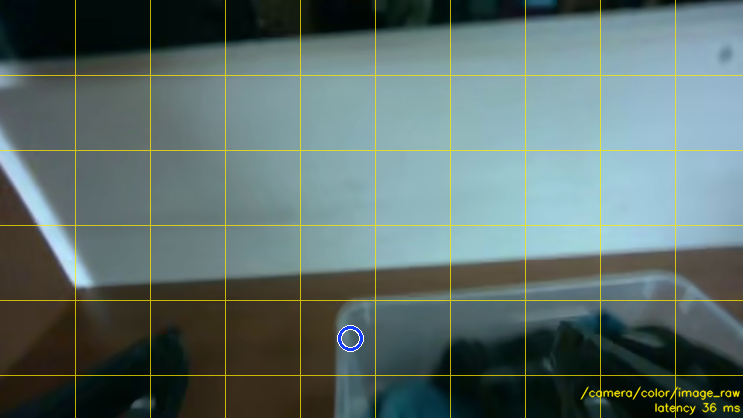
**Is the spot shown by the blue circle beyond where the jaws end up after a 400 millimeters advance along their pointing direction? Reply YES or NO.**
NO.

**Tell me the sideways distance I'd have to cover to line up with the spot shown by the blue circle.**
24 millimeters to the left or so.

